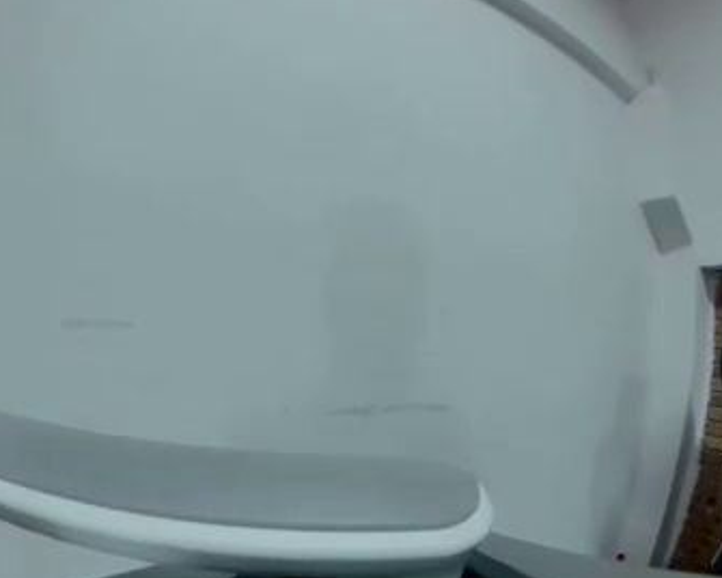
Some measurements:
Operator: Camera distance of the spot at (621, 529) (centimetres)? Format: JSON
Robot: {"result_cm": 84.9}
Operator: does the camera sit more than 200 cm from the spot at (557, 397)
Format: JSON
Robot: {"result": false}
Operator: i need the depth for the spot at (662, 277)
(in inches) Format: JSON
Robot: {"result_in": 39.8}
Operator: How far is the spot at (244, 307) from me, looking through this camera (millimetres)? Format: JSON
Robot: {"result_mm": 555}
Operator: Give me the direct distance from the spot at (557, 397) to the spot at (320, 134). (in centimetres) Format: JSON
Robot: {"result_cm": 86.4}
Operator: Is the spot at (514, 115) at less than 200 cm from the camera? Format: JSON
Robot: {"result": true}
